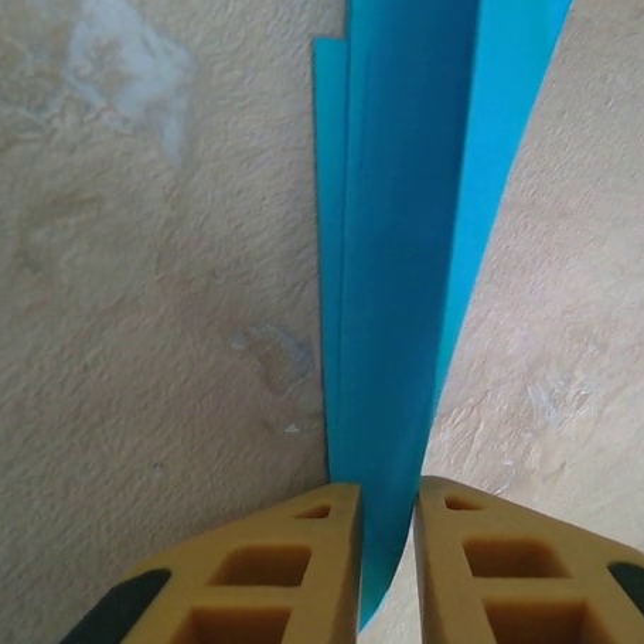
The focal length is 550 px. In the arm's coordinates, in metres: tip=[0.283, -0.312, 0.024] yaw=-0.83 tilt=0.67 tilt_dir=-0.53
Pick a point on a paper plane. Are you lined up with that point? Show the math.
Paper plane: at (406, 248)
Spot straight below the gripper: (384, 502)
Error right in the picture: about 0.003 m
Error up in the picture: about 0.043 m
Picture right, in the arm's axes = (cos(yaw), sin(yaw)) = (cos(-0.83), sin(-0.83)) = (0.675, -0.738)
Picture up, in the arm's axes = (-sin(yaw), cos(yaw)) = (0.738, 0.675)
Move = error right * picture right + error up * picture up = 0.003 * (0.675, -0.738) + 0.043 * (0.738, 0.675) = (0.034, 0.027) m
Goal = tip + move = (0.283, -0.312) + (0.034, 0.027) = (0.317, -0.285) m
Distance to move = sqrt(0.034^2 + 0.027^2) = 0.043 m
Lined up (within 0.02 m)? 0.043 >= 0.02, so no
